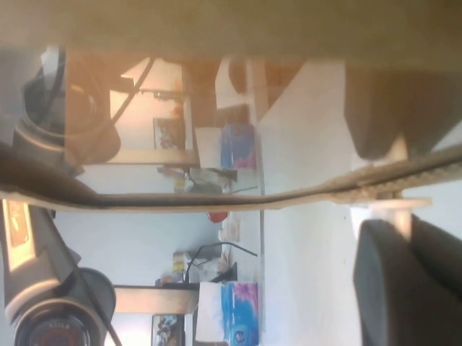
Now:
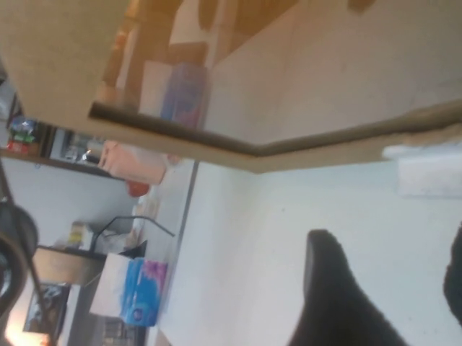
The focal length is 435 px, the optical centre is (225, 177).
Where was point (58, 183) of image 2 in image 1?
[152, 219]
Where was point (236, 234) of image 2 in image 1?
[308, 247]
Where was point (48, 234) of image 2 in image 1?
[154, 268]
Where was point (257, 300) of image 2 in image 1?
[339, 310]
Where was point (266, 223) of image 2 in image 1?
[332, 233]
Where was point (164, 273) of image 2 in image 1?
[256, 293]
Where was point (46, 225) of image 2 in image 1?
[150, 261]
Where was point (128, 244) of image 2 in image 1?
[220, 268]
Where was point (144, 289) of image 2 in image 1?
[240, 311]
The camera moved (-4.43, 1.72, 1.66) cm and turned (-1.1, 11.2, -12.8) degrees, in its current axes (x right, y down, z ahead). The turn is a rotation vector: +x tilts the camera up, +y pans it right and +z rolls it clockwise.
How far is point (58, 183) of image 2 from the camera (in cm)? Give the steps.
Same point in image 1: (152, 219)
Lens distortion: small
Without the rotation = (152, 219) rotated by (1.1, -11.2, 12.8) degrees = (54, 185)
Parallax in x = 54 - 58 = -4 px, too small to triangulate
Estimated depth ≈ 326.0 cm
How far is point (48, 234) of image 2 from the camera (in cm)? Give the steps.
Same point in image 1: (154, 268)
Lens distortion: small
Without the rotation = (154, 268) rotated by (1.1, -11.2, 12.8) degrees = (45, 236)
Parallax in x = 45 - 48 = -3 px, too small to triangulate
Estimated depth ≈ 325.9 cm
